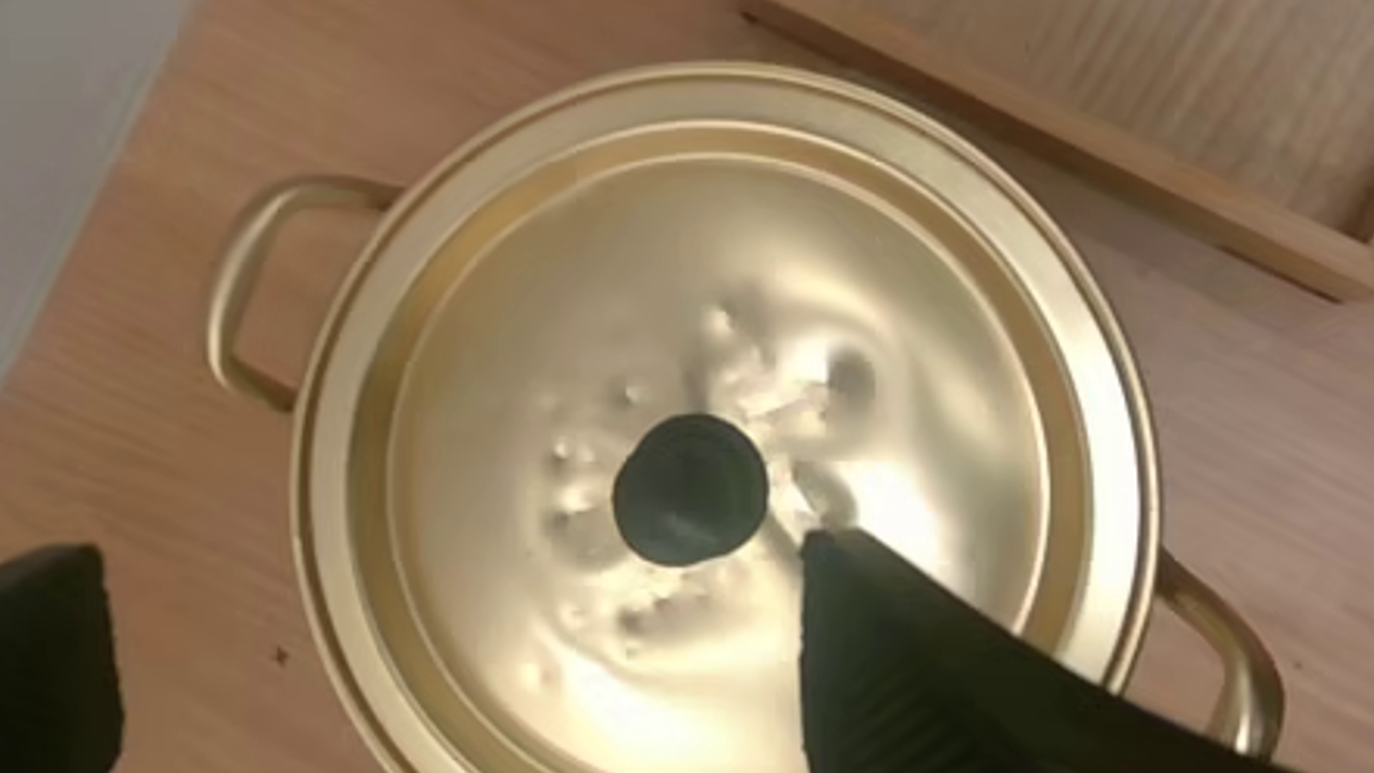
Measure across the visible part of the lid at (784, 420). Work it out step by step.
True size ~ 17.2 cm
Edge pixels: (384, 758), (1036, 208)
Apparent size = sqrt((1036 - 384)**2 + (758 - 208)**2) = 853 px
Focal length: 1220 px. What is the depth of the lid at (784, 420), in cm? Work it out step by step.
Depth = focal length * true size / apparent size = 1220 * 17.2 / 853 = 24.6 cm
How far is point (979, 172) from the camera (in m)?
0.234
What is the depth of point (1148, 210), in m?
0.290
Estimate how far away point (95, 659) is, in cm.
11.5
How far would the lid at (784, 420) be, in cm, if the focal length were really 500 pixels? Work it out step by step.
Depth = focal length * true size / apparent size = 500 * 17.2 / 853 = 10.1 cm
